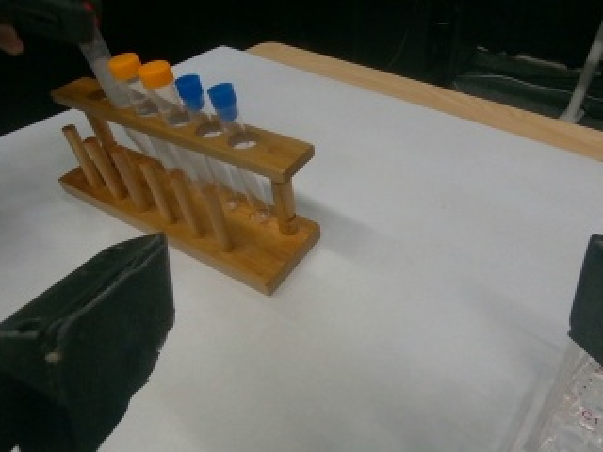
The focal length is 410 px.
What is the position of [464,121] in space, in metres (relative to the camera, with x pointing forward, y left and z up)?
(0.435, -0.178, 0.114)

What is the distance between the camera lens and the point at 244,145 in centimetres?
27.9

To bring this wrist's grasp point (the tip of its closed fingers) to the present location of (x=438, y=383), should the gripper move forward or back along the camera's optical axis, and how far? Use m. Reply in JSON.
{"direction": "forward", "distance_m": 0.120}

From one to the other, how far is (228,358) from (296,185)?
17.5cm

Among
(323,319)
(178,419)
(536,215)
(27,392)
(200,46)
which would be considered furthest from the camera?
(200,46)

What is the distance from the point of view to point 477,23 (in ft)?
5.891

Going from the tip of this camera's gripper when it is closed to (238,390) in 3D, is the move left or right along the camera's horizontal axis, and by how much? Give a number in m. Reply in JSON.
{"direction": "left", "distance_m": 0.053}

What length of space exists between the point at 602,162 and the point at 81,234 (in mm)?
469

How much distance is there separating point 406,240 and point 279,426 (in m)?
0.164

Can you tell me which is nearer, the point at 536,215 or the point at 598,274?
the point at 598,274

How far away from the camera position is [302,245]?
301mm

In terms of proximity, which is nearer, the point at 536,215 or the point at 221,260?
the point at 221,260

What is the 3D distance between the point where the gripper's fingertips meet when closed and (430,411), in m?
0.154

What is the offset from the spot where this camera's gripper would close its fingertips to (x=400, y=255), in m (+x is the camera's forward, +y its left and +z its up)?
(0.193, -0.058, -0.014)

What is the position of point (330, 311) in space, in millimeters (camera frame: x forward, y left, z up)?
(274, -20, -58)

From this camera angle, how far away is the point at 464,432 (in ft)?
0.691

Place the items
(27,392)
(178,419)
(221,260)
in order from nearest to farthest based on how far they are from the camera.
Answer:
(27,392) → (178,419) → (221,260)

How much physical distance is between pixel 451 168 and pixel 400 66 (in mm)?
1316

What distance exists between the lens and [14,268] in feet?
1.071

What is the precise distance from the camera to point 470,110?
491mm

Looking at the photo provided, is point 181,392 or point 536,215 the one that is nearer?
point 181,392

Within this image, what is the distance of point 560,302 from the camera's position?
26.2cm

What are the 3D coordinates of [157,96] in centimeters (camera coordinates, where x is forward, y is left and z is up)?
(28.3, 9.7, 8.7)

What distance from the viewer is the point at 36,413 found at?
0.058 m

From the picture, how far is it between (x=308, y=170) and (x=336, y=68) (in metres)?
0.279

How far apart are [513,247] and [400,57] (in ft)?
4.594

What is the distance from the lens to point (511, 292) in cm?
27.1
